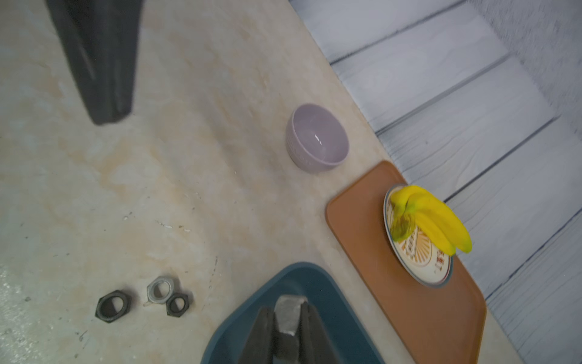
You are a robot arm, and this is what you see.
Need depth of point x=504, y=316 from the camera. [m] No need to be exact. -> 0.45 meters
Range to point x=442, y=333 (m)? No need to be exact. -> 0.37 meters
Could you check which is nearer to the camera, point x=209, y=300 or point x=300, y=173? -> point x=209, y=300
Work out how far point x=345, y=133 is from the camera's viewpoint. [m] No need to be exact. -> 0.36 meters
How far is point x=433, y=211 from me, looking through this camera (m)? No need to be exact. -> 0.39 meters
distance camera point x=407, y=244
[m] No need to be exact. -> 0.39 meters
